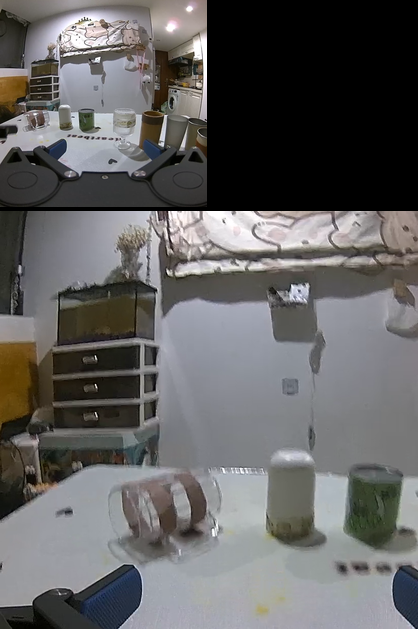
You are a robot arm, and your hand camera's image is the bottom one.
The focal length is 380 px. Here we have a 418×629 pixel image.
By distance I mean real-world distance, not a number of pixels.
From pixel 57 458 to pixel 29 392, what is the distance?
0.428 meters

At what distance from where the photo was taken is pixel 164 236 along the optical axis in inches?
49.30

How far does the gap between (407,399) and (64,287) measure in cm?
135.9

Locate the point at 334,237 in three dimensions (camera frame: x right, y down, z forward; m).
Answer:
(0.393, -0.630, 1.134)

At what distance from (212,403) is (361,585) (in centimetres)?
105.2

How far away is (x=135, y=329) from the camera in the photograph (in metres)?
1.178

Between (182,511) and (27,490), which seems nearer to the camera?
(182,511)

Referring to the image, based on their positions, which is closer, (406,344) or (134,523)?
(134,523)

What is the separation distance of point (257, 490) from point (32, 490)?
2.494 feet

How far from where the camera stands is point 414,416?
119.4cm

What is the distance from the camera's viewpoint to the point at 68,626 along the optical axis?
7.6cm

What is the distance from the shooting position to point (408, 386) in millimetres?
1185

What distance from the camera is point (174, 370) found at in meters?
1.364

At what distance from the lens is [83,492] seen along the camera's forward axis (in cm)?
64.4

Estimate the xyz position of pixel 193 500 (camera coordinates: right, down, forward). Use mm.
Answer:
(-20, 97, 455)

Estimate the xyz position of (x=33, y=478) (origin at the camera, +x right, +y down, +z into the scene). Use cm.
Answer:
(-57.3, 16.8, 113.4)

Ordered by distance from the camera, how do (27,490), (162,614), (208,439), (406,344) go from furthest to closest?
1. (208,439)
2. (406,344)
3. (27,490)
4. (162,614)

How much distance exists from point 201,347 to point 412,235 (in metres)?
0.837

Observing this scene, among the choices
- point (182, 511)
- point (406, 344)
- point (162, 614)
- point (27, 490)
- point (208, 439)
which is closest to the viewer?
point (162, 614)

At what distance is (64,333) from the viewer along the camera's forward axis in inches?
48.74

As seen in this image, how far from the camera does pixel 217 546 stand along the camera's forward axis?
0.440 meters

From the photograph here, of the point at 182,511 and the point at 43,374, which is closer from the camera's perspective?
the point at 182,511

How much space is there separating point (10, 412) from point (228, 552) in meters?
1.196
